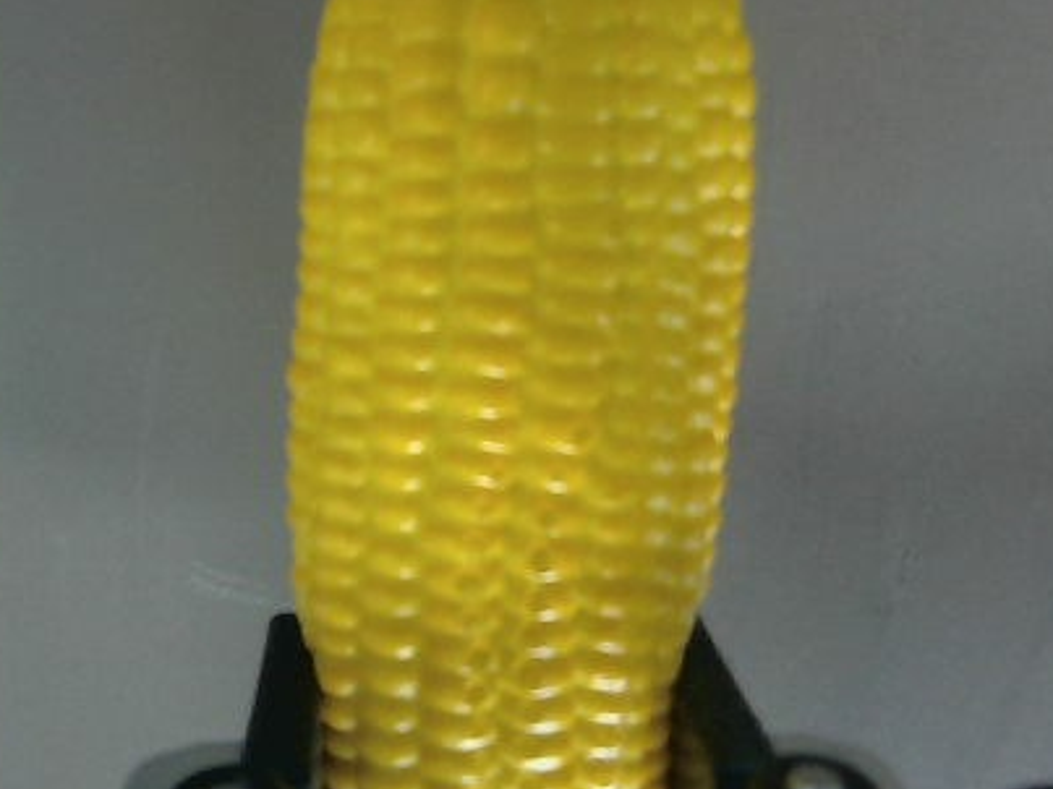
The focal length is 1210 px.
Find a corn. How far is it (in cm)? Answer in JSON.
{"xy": [526, 147], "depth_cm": 13.2}
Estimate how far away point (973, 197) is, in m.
0.20
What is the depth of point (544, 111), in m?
0.13
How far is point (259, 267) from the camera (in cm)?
21.2
